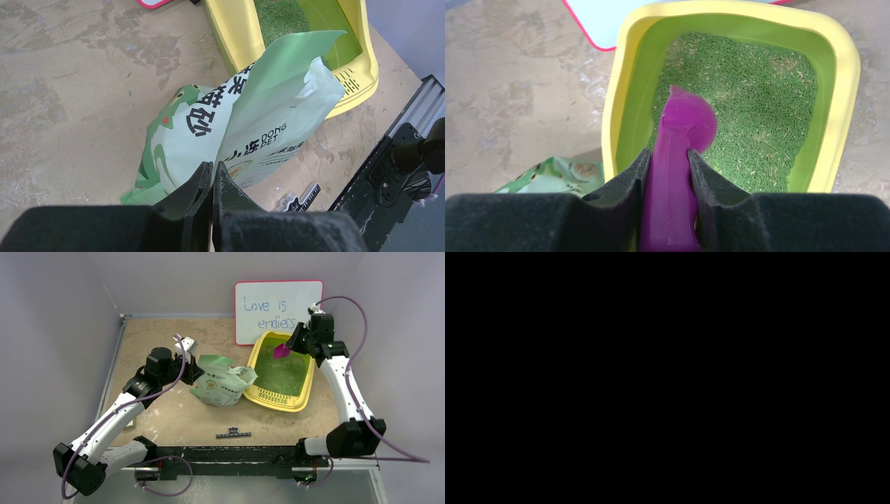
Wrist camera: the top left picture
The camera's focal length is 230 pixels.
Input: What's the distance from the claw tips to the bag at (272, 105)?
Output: About 5.8 cm
